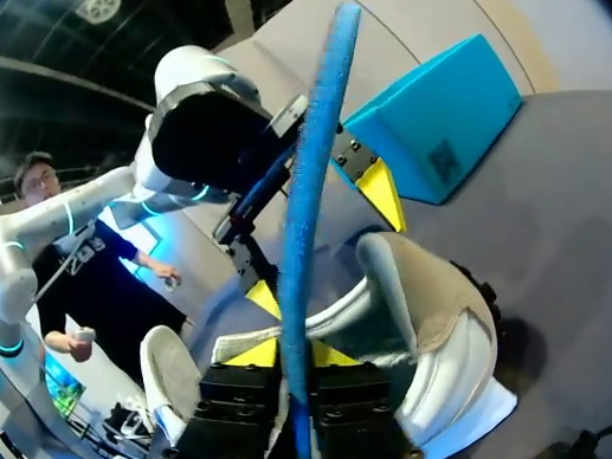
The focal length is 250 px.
the point at (x=381, y=226) rearward offset from the point at (x=302, y=239): 11.1 inches
depth at the point at (x=424, y=392): 2.5 inches
the point at (x=162, y=256)-the point at (x=130, y=179) closer to camera: The point at (x=130, y=179)
the point at (x=249, y=56) depth value: 58.6 inches
Euclidean the point at (x=249, y=56)–the point at (x=234, y=379): 78.4 inches
